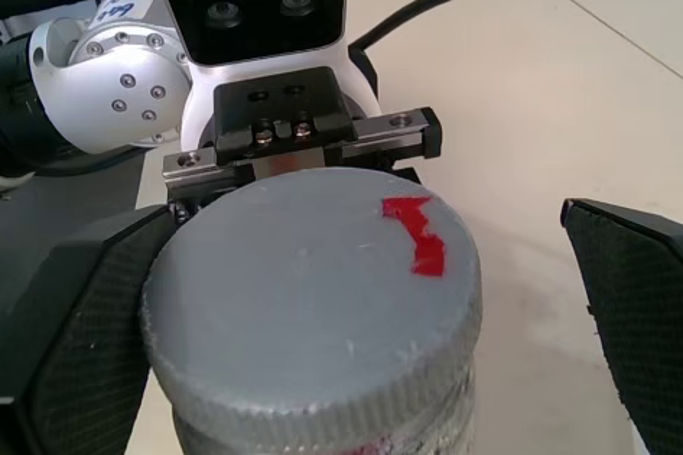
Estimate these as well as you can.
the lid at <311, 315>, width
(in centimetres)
4.4 centimetres

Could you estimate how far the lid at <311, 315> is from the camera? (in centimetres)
7.4 centimetres

